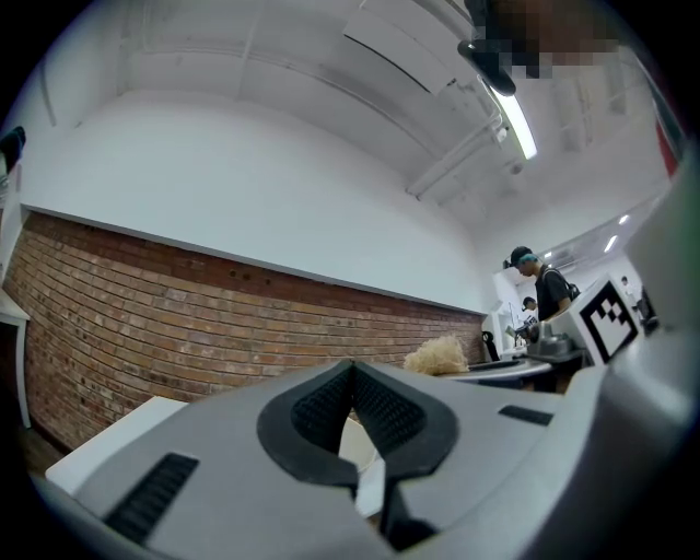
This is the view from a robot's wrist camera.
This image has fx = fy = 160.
[INFO] depth to the spot at (218, 248): 66.5 cm
[INFO] more distant: the spot at (201, 338) or the spot at (430, 243): The spot at (430, 243)
[INFO] the spot at (481, 261) depth (from camera): 258.5 cm
[INFO] the spot at (488, 316) observed depth: 226.1 cm
[INFO] range to the spot at (328, 376): 7.2 cm
[INFO] distance camera to the spot at (203, 275): 70.1 cm
